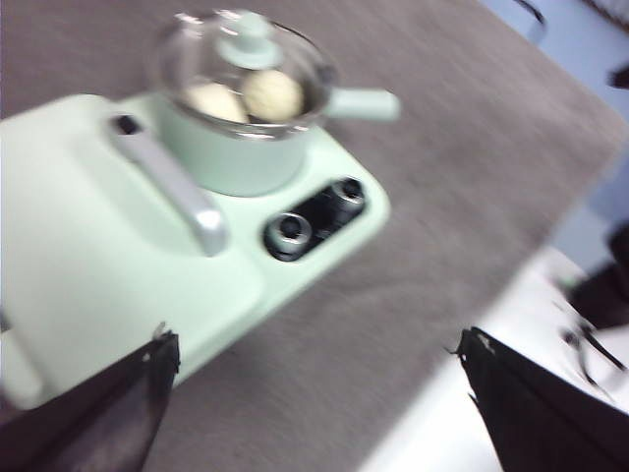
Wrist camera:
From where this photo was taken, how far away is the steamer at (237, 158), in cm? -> 37.9cm
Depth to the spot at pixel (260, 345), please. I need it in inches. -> 16.3in
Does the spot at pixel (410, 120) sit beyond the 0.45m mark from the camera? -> yes
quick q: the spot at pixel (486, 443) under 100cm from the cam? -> yes
